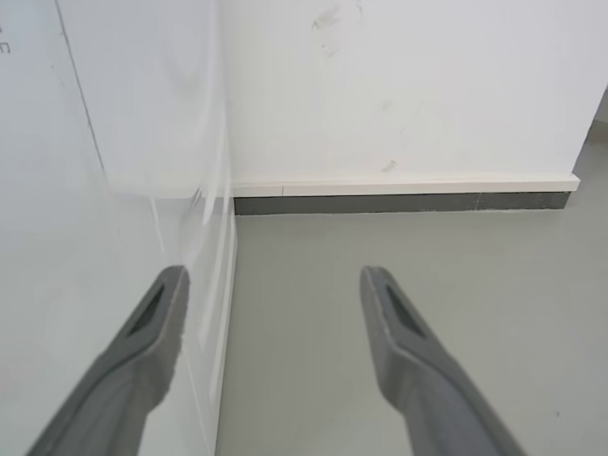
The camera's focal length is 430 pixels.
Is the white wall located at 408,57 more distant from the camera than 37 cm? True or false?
true
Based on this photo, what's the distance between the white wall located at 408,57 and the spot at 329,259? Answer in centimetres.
~36.8 cm
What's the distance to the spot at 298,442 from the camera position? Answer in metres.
~0.513 m
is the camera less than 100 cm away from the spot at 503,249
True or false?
true
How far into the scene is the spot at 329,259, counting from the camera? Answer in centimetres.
~79.9 cm
